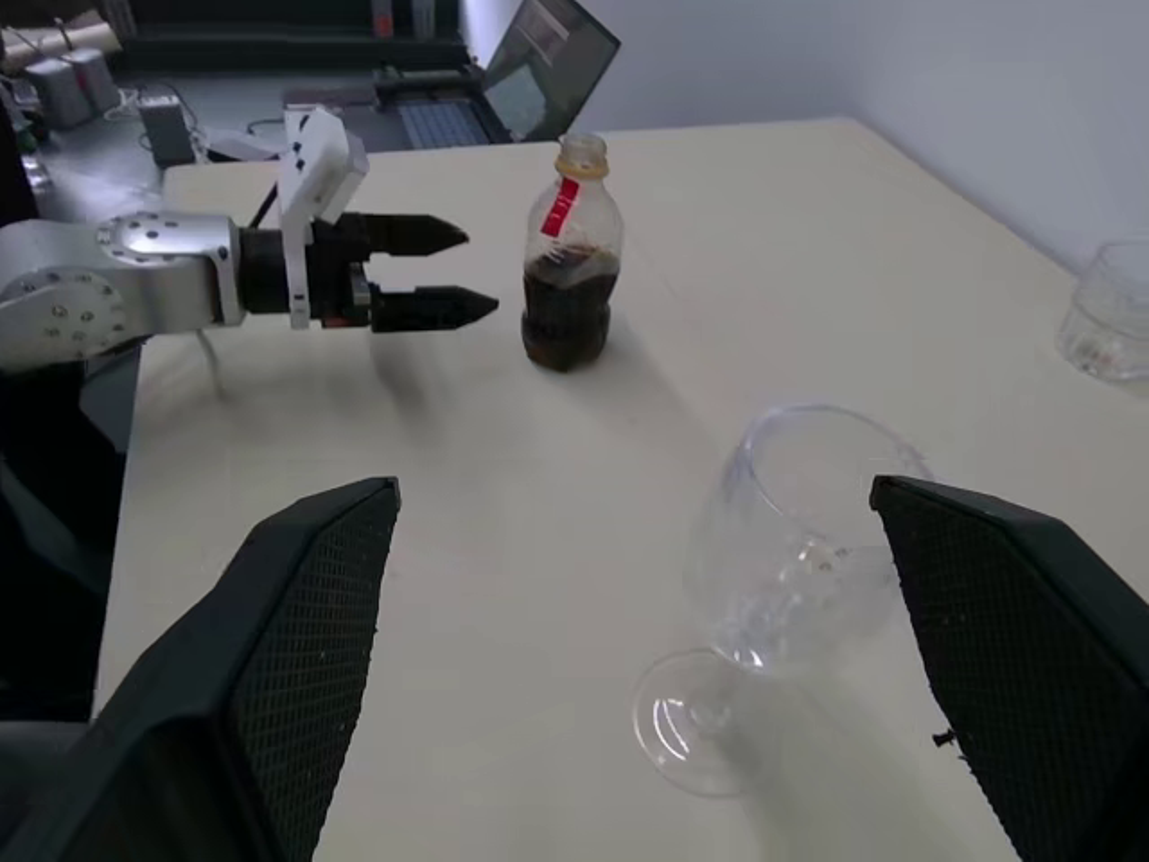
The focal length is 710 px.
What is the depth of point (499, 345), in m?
0.50
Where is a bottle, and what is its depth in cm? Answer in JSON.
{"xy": [571, 264], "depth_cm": 43.0}
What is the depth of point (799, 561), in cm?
19.5
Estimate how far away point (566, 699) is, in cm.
32.6
